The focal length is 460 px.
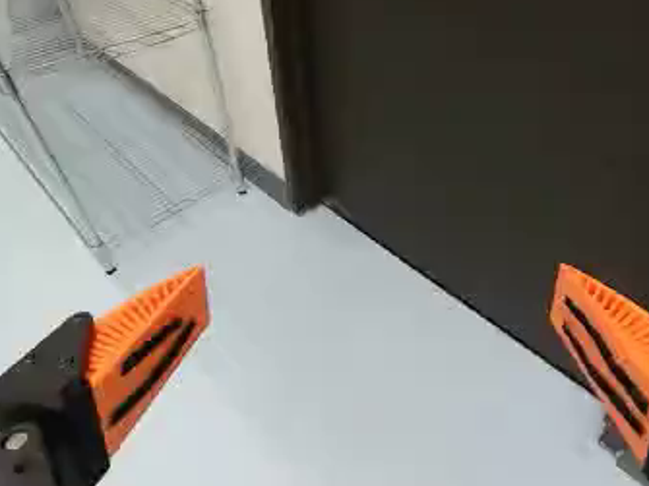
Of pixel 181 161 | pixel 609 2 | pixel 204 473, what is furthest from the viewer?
pixel 181 161

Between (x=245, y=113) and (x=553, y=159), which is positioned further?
(x=245, y=113)

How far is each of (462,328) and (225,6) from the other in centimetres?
94.6

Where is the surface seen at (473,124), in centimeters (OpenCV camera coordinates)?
(26.8, -21.1, 79.1)

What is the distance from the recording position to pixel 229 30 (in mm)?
1091

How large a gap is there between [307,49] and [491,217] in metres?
0.55

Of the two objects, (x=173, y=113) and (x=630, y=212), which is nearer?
(x=630, y=212)

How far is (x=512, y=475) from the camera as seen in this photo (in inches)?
36.46

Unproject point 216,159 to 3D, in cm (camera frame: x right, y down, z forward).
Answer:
(-36.2, -28.2, 156.9)

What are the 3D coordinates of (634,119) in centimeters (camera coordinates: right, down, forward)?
(42.6, -16.8, 58.0)

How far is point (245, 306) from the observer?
1.21 metres

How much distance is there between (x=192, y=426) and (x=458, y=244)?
2.204ft

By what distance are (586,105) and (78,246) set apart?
131.3cm

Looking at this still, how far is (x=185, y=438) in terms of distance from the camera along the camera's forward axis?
3.341 ft

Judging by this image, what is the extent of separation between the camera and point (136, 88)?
6.211 feet

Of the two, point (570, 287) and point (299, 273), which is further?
point (299, 273)

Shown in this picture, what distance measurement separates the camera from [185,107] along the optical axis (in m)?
1.63

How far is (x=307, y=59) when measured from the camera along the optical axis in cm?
103.3

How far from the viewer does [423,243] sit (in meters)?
1.14

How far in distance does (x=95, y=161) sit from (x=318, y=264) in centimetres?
87.4

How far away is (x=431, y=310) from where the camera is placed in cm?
116.2

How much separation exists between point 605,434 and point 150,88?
1.79 m

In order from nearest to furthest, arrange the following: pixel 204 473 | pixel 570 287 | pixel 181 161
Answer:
pixel 570 287 → pixel 204 473 → pixel 181 161
